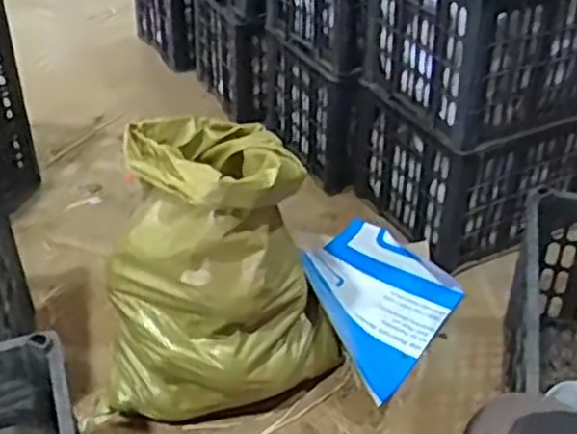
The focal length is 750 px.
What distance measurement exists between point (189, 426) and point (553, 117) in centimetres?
84.8

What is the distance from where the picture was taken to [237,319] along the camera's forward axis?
1.056 meters

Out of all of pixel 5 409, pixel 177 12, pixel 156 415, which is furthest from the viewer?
pixel 177 12

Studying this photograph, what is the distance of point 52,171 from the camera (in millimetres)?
1660

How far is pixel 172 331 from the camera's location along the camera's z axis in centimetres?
108.1

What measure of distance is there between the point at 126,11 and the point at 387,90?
1.488 m

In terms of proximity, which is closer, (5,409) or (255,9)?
(5,409)

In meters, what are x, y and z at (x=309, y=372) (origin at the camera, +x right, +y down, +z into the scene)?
(0.034, 0.243, 1.187)

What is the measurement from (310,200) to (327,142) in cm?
14.4

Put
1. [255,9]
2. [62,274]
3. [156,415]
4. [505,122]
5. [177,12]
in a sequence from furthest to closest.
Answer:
[177,12] > [255,9] > [62,274] > [505,122] > [156,415]

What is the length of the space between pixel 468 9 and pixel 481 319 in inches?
22.77

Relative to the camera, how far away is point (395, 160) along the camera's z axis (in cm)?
144.3

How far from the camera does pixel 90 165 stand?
1.657m

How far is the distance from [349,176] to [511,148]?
1.228ft

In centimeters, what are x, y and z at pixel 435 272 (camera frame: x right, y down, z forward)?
(28.1, 10.5, 142.4)

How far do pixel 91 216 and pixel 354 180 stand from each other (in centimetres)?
54.3

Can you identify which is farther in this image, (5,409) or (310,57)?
(310,57)

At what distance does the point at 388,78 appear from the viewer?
1.385m

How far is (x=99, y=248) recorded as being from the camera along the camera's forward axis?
4.636ft

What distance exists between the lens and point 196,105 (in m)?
1.883

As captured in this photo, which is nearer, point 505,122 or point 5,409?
point 5,409

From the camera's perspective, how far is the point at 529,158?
136.3 centimetres

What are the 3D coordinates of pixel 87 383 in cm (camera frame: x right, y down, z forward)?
(-32.3, 26.6, 123.5)
